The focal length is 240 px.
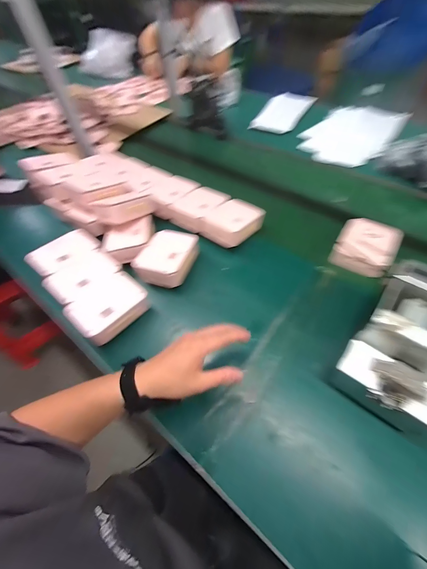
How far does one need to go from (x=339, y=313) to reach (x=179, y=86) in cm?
101.9

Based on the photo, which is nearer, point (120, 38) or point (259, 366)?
point (259, 366)

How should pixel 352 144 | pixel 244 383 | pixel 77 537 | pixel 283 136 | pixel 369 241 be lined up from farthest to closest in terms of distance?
pixel 283 136 > pixel 352 144 > pixel 369 241 > pixel 244 383 > pixel 77 537

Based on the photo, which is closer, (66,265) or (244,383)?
(244,383)

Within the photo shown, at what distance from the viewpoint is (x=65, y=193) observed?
0.628 m

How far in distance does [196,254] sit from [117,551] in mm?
459

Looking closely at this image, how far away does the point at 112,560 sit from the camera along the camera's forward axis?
22.3cm

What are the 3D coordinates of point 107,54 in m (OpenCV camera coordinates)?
(-0.596, -1.296, 1.360)

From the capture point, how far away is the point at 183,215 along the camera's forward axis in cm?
58.5

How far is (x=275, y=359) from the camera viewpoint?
43.6 cm

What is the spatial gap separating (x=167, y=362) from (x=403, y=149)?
2.783 ft

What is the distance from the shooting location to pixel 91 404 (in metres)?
0.348

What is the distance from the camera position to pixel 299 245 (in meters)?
0.623

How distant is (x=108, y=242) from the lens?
557 millimetres

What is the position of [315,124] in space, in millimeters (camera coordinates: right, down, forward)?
(383, -599, 904)

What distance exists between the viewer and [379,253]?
50.9cm

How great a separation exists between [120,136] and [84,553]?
1.151 meters

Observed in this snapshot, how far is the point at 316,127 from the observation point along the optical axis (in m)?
0.888

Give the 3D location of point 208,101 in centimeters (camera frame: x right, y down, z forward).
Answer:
(-2.1, -73.4, 96.8)

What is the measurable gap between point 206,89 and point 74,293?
0.930 metres

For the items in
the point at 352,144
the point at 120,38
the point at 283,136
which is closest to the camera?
the point at 352,144

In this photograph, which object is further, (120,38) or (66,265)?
(120,38)

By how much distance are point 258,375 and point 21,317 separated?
155.8 cm
